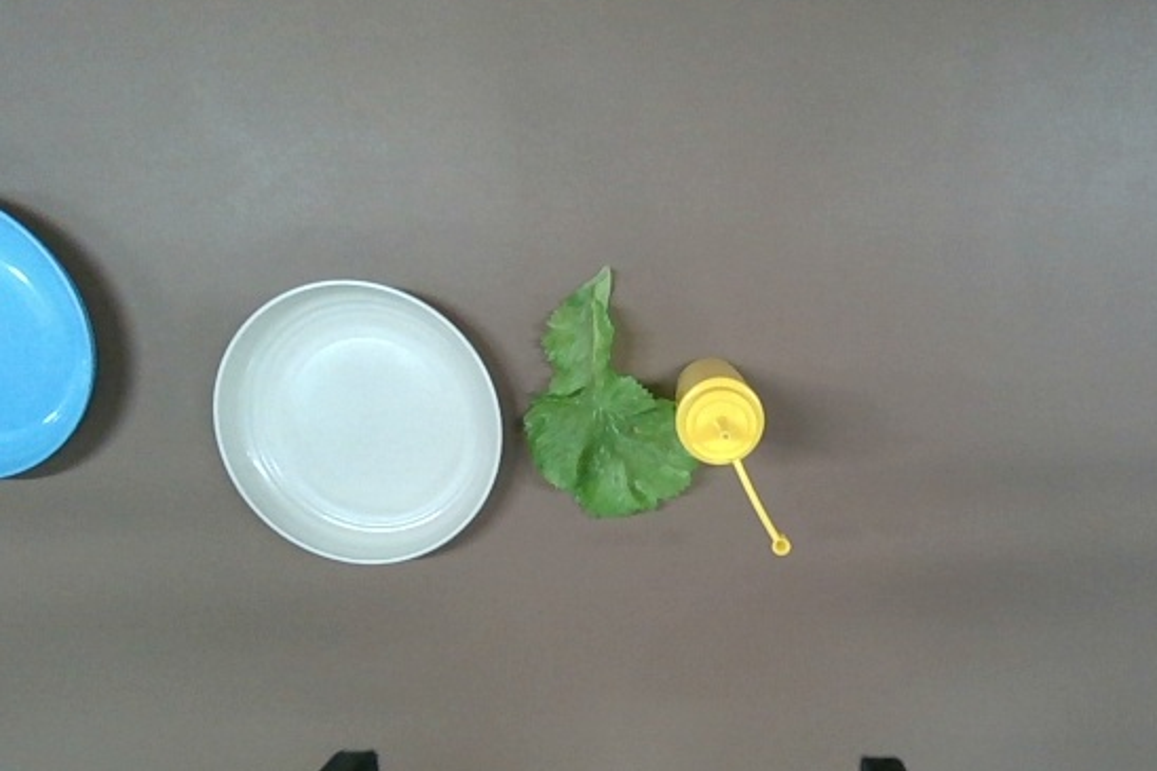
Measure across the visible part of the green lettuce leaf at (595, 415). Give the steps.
Real span ~ 14.8 cm
Endpoints: (549, 318), (641, 510)
Span in the image = sqrt((641 - 549)**2 + (510 - 318)**2) = 213 px
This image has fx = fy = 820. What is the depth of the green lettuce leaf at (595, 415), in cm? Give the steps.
Depth = focal length * real span / span in the image = 820 * 14.8 / 213 = 57.0 cm
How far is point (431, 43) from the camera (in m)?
0.524
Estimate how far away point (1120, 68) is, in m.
0.524
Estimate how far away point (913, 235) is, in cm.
55.0
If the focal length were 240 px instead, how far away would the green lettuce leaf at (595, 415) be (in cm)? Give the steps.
Depth = focal length * real span / span in the image = 240 * 14.8 / 213 = 16.7 cm
